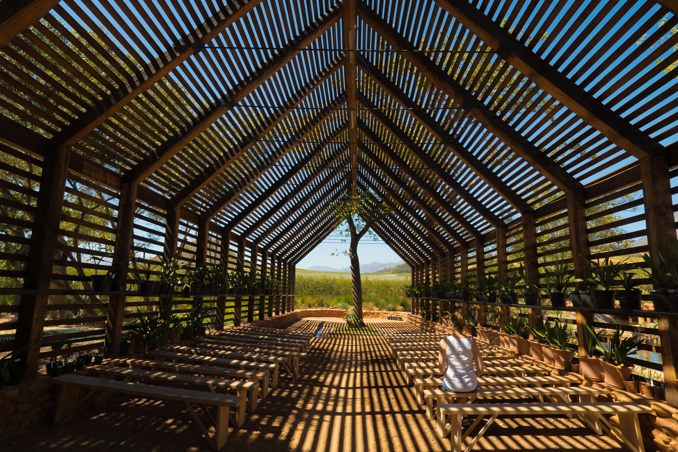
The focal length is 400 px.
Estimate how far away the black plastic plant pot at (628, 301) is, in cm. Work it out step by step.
Opposite edges: (616, 297), (641, 297)
Actual size ~ 27.3 cm
Apparent size = 641 - 616 = 25 px
Depth = focal length * actual size / apparent size = 400 * 27.3 / 25 = 436.8 cm
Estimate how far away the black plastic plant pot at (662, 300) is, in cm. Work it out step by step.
Opposite edges: (649, 290), (672, 311)
Actual size ~ 29.8 cm
Apparent size = sqrt((672 - 649)**2 + (311 - 290)**2) = 31 px
Depth = focal length * actual size / apparent size = 400 * 29.8 / 31 = 384.5 cm
